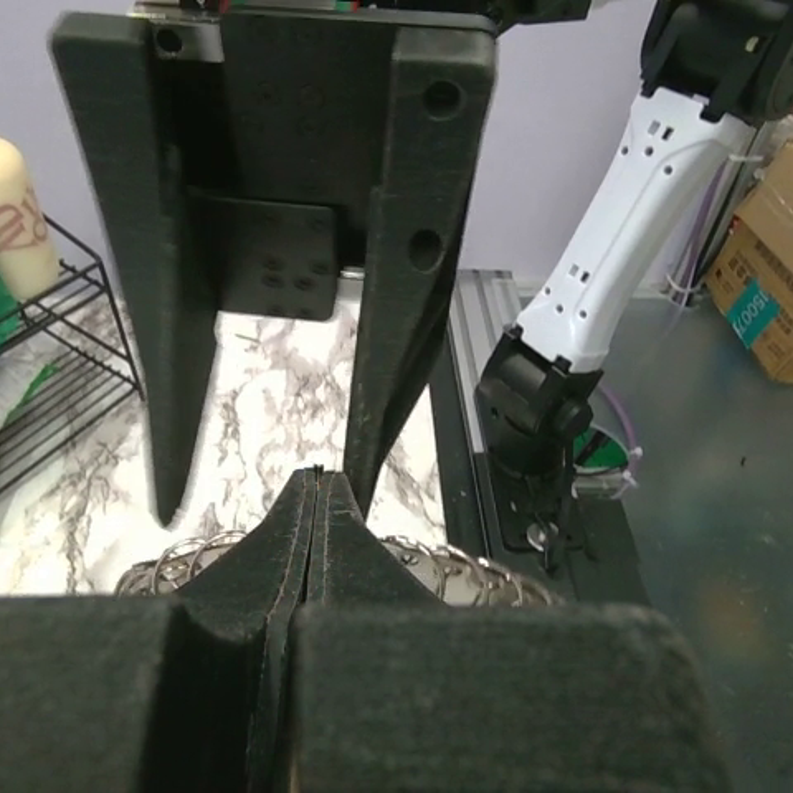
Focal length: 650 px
How broad is the blue plastic tag?

46 millimetres

depth from camera for the blue plastic tag

710 millimetres

